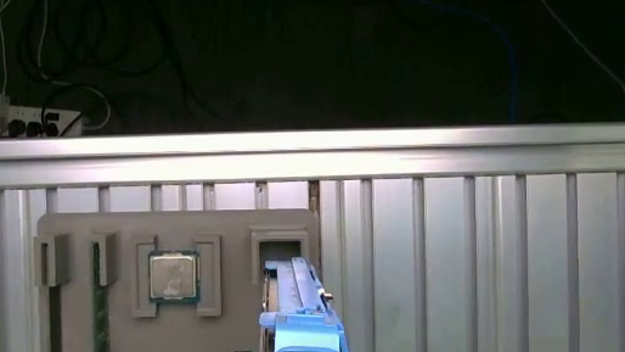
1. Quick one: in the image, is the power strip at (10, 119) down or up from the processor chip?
Up
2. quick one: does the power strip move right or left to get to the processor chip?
Right
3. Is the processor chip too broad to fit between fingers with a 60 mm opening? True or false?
False
